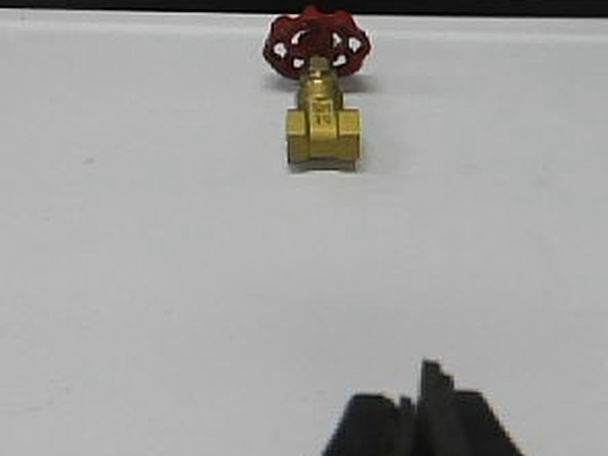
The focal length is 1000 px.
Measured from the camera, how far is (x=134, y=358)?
15.77 inches

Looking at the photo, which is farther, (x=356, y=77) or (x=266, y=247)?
(x=356, y=77)

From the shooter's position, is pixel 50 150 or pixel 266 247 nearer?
pixel 266 247

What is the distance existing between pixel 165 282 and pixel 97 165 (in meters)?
0.078

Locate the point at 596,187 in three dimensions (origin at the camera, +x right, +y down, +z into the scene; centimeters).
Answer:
(14.0, -1.9, 47.1)

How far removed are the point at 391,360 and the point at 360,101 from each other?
0.159m

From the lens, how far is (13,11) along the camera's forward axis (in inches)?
21.61

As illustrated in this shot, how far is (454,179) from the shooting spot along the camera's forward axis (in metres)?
0.472

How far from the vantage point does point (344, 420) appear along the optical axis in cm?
11.9

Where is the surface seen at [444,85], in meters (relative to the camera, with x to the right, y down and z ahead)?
(0.073, -0.074, 0.519)

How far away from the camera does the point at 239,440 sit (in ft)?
1.234

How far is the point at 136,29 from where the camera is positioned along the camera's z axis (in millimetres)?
541

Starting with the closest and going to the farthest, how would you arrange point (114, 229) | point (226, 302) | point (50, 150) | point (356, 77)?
point (226, 302) → point (114, 229) → point (50, 150) → point (356, 77)

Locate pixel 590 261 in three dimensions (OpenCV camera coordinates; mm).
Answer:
(128, 15, 439)

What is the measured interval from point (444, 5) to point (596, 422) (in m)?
0.274

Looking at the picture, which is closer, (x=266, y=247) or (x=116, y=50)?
(x=266, y=247)

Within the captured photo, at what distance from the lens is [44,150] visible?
478 mm

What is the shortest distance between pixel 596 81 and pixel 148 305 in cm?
26.5

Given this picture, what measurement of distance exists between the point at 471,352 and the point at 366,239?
0.240 ft

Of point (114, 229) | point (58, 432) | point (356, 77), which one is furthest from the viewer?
point (356, 77)

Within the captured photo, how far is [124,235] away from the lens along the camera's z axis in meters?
0.444

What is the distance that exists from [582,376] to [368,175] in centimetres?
14.0

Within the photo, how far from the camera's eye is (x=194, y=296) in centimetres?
42.2
